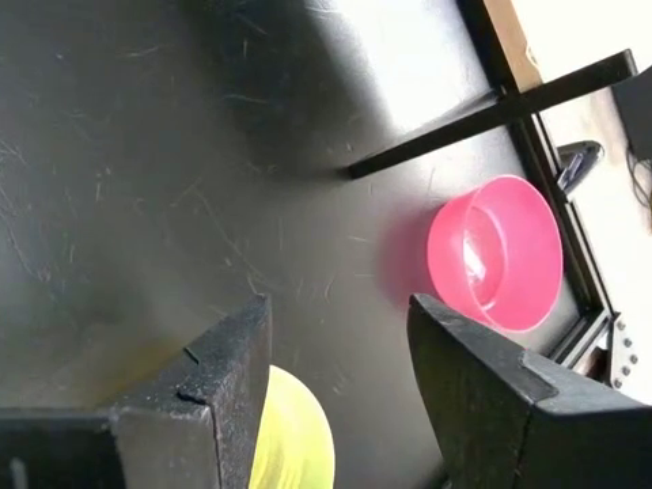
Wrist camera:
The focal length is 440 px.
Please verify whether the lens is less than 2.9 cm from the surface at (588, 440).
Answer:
no
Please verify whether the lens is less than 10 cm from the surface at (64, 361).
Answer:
no
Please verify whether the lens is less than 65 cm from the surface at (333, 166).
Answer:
yes
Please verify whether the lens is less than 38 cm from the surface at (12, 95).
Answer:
yes
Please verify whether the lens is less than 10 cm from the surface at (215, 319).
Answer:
no
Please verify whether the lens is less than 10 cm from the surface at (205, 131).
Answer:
no
